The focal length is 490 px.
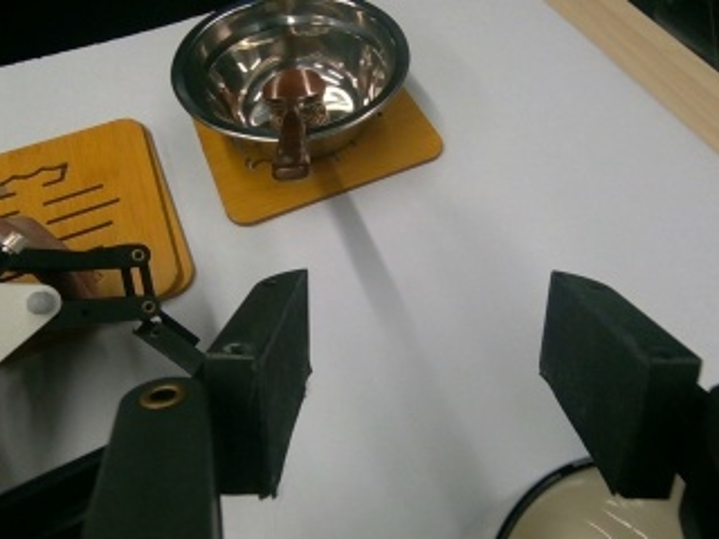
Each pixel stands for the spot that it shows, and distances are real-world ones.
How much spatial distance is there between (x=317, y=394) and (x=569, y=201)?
182 mm

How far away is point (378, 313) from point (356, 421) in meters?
0.056

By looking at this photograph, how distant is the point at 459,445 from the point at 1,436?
21.1 centimetres

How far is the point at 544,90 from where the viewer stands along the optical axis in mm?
332

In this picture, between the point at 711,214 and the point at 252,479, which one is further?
the point at 711,214

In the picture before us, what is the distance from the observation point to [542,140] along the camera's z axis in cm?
30.9

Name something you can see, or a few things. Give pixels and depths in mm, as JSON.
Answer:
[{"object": "coaster", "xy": [387, 147], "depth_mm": 307}]

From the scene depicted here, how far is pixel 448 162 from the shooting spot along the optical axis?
0.303 m

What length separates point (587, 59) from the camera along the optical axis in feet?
1.138

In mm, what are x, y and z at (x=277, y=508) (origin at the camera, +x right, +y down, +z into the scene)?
(-35, 102, 209)

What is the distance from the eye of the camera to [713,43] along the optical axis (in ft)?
4.278

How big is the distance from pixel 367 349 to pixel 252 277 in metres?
0.076

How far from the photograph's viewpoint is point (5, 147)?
328mm

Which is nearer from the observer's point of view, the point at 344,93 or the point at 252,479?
the point at 252,479

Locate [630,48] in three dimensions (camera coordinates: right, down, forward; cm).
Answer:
(21.9, -17.9, 38.3)

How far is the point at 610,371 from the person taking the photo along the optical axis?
77 mm

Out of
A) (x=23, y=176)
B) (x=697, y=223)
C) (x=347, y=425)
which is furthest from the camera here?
(x=23, y=176)

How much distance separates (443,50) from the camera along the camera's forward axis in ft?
1.180
